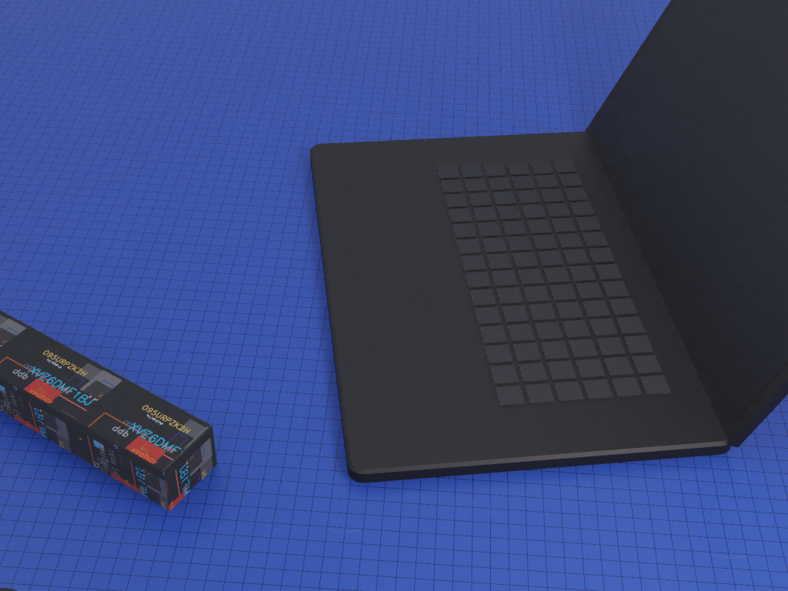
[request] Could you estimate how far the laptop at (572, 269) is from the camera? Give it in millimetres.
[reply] about 811 millimeters
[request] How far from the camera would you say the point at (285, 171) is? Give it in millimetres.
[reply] about 916 millimeters
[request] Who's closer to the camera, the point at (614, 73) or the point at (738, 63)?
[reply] the point at (738, 63)
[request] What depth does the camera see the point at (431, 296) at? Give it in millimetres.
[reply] about 786 millimeters
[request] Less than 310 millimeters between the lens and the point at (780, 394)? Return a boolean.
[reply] false
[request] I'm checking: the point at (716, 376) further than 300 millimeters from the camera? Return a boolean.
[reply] true
